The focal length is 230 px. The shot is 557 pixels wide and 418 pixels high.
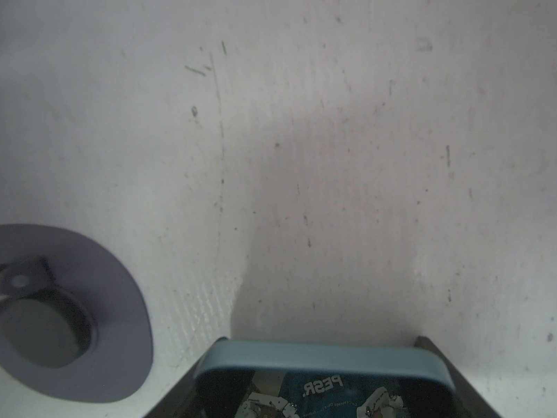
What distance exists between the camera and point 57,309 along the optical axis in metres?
0.108

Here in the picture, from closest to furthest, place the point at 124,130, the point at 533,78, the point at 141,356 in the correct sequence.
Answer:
the point at 533,78 → the point at 124,130 → the point at 141,356

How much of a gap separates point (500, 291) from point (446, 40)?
8.3 centimetres

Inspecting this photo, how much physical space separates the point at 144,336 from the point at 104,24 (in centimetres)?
10.8

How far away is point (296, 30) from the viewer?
0.239 feet

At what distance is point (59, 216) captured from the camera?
10.5cm

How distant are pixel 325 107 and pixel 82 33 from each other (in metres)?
0.079

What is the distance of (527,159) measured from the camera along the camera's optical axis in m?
0.063

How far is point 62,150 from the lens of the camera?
3.86 inches

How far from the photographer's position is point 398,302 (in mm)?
82

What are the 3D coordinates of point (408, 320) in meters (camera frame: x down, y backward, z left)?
(0.041, -0.082, -0.051)

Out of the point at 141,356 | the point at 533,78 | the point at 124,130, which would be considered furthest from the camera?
the point at 141,356

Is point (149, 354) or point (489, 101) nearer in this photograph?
point (489, 101)

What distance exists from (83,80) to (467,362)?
0.557 feet

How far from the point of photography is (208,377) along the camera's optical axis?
7.4 centimetres

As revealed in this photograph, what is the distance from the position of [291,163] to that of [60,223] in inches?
3.66

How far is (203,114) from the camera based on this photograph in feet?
0.277

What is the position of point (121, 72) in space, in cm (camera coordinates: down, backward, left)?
(-4.1, -8.8, 4.9)

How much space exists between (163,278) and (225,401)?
4.9 centimetres

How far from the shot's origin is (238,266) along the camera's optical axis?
3.68 inches

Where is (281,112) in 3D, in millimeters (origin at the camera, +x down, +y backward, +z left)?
(-29, -79, -2)

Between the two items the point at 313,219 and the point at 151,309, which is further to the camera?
the point at 151,309
